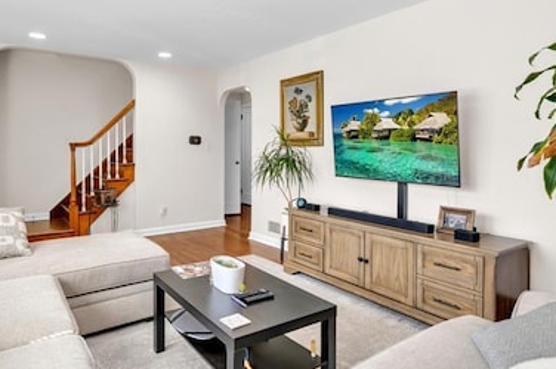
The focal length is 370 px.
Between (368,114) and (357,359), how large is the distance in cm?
186

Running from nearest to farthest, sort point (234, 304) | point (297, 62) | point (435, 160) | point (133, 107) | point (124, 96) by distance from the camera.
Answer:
point (234, 304) → point (435, 160) → point (297, 62) → point (133, 107) → point (124, 96)

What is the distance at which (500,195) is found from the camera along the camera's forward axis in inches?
106

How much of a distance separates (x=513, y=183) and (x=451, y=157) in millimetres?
416

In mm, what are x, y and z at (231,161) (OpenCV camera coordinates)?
(-900, -464, 6948)

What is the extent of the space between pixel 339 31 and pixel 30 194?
4872mm

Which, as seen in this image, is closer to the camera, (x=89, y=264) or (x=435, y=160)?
(x=89, y=264)

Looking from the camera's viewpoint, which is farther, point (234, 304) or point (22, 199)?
point (22, 199)

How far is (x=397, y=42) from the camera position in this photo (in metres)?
3.20

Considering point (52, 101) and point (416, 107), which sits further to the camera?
point (52, 101)

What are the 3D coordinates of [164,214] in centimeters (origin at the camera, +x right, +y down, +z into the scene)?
(-161, 40, 522)

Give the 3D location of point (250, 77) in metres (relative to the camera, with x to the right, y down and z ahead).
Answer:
(-0.38, -1.46, 4.89)

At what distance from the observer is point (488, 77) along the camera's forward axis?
8.78 feet

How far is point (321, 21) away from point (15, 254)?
10.1 ft

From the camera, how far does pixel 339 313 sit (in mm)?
2884

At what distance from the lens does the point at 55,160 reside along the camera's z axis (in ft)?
17.8

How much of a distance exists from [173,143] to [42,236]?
1993 mm

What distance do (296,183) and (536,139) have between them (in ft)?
7.69

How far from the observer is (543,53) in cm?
242

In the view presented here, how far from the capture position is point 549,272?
99.3 inches

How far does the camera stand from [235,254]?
4.30 metres

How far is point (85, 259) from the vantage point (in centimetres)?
241

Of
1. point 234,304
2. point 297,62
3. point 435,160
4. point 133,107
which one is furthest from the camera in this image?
point 133,107
